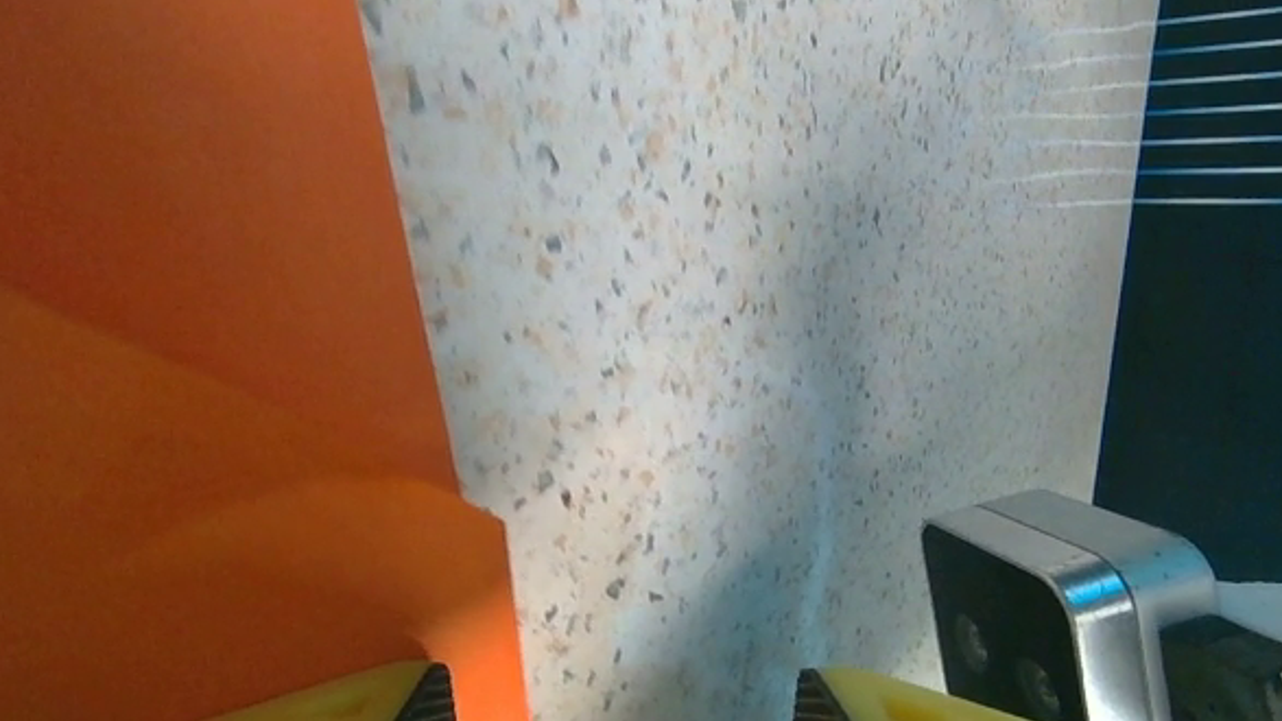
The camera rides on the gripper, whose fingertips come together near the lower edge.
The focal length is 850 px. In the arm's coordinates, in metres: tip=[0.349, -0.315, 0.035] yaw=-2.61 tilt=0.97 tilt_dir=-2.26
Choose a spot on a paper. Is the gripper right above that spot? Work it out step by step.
Paper: pixel (153, 374)
Going straight down, the gripper lands at: (478, 645)
Gap right in the image ≈ -0.037 m
Gap up in the image ≈ 0.040 m
Image right, in the arm's axes = (cos(yaw), sin(yaw)) = (cos(-2.61), sin(-2.61)) = (-0.862, -0.507)
Image up, in the arm's axes = (-sin(yaw), cos(yaw)) = (0.507, -0.862)
Move = gap right × image right + gap up × image up = -0.037 × (-0.862, -0.507) + 0.040 × (0.507, -0.862) = (0.052, -0.016) m
Target = tip + move = (0.349, -0.315) + (0.052, -0.016) = (0.401, -0.331) m
Length of the move = √(0.052² + (-0.016)²) = 0.054 m
Lined up (within 0.02 m)? 0.054 ≥ 0.02, so no
